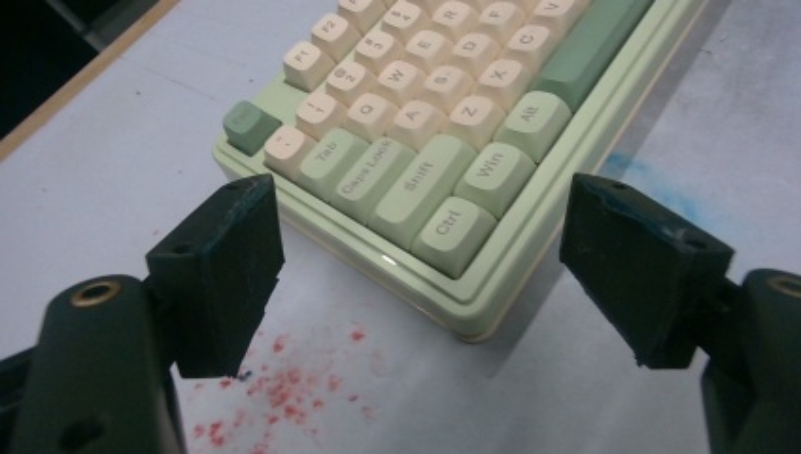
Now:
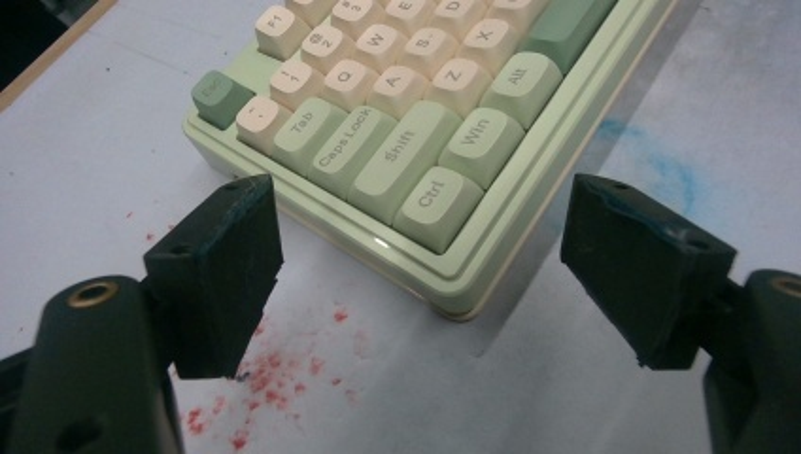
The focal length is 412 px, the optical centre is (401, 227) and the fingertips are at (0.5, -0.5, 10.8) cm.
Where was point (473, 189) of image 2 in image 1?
[487, 219]
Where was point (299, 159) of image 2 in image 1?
[323, 186]
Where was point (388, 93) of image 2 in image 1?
[407, 126]
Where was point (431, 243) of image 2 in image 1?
[447, 268]
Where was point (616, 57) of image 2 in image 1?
[622, 97]
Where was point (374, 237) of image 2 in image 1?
[394, 262]
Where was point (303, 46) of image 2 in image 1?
[328, 79]
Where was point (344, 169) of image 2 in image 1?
[366, 197]
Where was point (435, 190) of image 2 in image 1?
[451, 218]
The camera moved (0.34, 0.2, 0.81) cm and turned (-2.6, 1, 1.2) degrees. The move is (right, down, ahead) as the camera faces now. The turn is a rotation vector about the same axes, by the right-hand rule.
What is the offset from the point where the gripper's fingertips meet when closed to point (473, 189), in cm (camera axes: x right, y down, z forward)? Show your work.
Match in image 1: (487, 219)
Lens distortion: small, but the shift is too small to rely on once the turn is undone
Depth: about 11.6 cm
Right of the camera = (x - centre x) * depth / focal length = (473 - 401) * 11.6 / 412 = 2.0 cm
Down from the camera = (y - centre y) * depth / focal length = (189 - 227) * 11.6 / 412 = -1.1 cm
From the fingertips = (right, down, depth) - fingertips = (2.0, -1.1, 11.6) - (0.5, -0.5, 10.8) = (1.5, -0.6, 0.8) cm
If I closed now, would that point be between the fingertips? maybe
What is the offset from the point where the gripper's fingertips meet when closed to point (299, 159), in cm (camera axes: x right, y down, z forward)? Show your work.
Match in image 1: (323, 186)
Lens distortion: small
Without the rotation = (323, 186) rotated by (2.6, -1, -1.2) degrees = (314, 169)
Parallax in x = 314 - 299 = 15 px
Pixels from centre = 314 - 401 = -87 px
Depth = (focal length * move right - pixels from centre * move ahead) / parallax = (412 * 0.34 - (-87) * 0.81) / 15 = (140.08 - (-70.47)) / 15 = 210.55 / 15 = 14.0 cm
Right of the camera = (x - centre x) * depth / focal length = (299 - 401) * 14.0 / 412 = -3.5 cm
Down from the camera = (y - centre y) * depth / focal length = (159 - 227) * 14.0 / 412 = -2.3 cm
From the fingertips = (right, down, depth) - fingertips = (-3.5, -2.3, 14.0) - (0.5, -0.5, 10.8) = (-4.0, -1.8, 3.2) cm
If I closed now, would that point be between the fingertips? no
